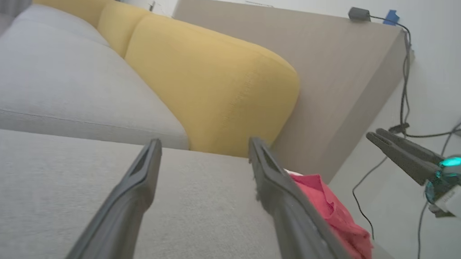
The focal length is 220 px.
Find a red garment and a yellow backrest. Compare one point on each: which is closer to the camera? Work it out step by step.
Red garment: at (352, 235), depth ≈ 32.1 cm
Yellow backrest: at (223, 82), depth ≈ 69.3 cm
Compare the depths: 32.1 < 69.3
Answer: red garment
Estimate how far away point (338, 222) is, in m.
0.305
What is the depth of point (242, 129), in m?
0.708
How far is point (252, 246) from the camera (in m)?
0.289
